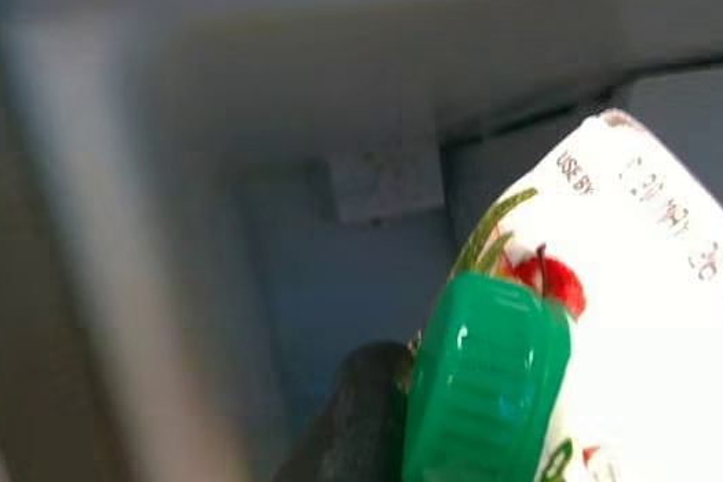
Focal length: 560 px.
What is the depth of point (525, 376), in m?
0.06
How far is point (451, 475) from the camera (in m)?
0.06
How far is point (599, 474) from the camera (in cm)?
6.2
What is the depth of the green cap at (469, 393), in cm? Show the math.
True size ≈ 1.7 cm
Endpoints: (412, 377), (548, 415)
Apparent size = √((548 - 412)² + (415 - 377)²) = 141 px
Distance from the camera = focal length × true size / apparent size = 560 × 1.7 / 141 = 6.8 cm
